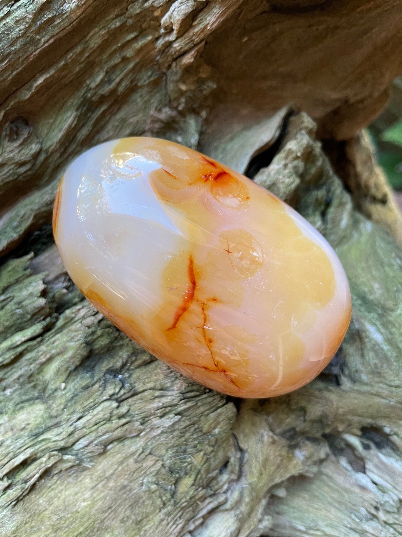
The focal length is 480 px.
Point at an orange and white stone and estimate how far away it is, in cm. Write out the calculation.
Pixel: (201, 266)
Endpoints: (66, 172), (332, 356)
Span in the image = √((332 − 66)² + (356 − 172)²) = 323 px
True span ≈ 7.2 cm
Distance from the camera = focal length × true span ÷ span in the image = 480 × 7.2 ÷ 323 = 10.7 cm
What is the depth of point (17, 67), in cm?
11.7
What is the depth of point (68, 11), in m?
0.11
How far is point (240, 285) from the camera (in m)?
0.10
